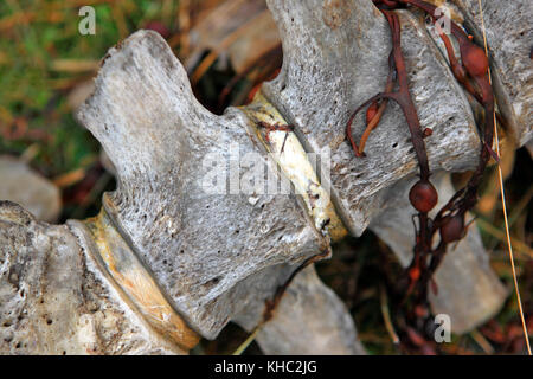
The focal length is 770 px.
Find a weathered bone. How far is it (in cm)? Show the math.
Position in the image: (175, 190)
Edge pixels: (111, 50), (246, 296)
Size in the image = √((246 - 111)² + (296 - 50)²) = 281 px
True size ≈ 16.0 cm
Distance from the camera = focal length · true size / size in the image = 770 · 16.0 / 281 = 43.8 cm
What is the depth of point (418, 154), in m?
0.432
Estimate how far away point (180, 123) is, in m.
0.430
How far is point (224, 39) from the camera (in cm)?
57.4
